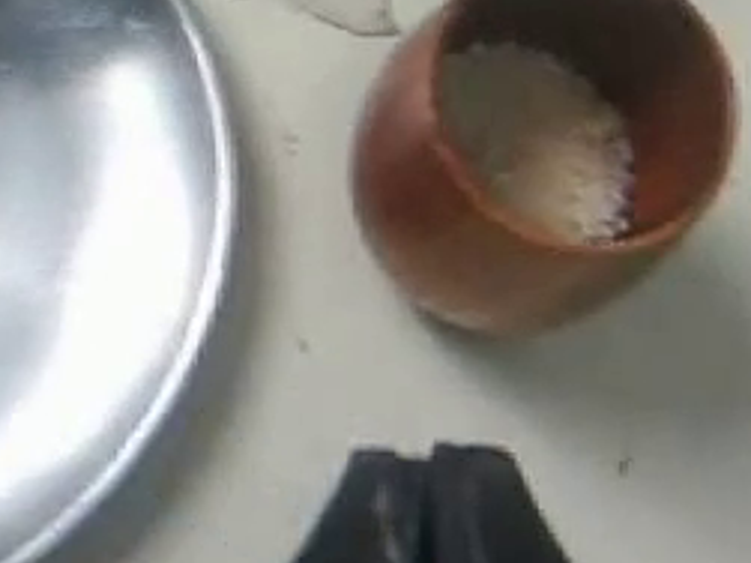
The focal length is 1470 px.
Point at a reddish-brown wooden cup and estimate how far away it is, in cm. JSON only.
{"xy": [465, 259], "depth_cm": 29.4}
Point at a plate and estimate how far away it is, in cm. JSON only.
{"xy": [19, 223], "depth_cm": 32.9}
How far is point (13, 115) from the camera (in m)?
0.338
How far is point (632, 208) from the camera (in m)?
0.334
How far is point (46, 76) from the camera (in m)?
0.342
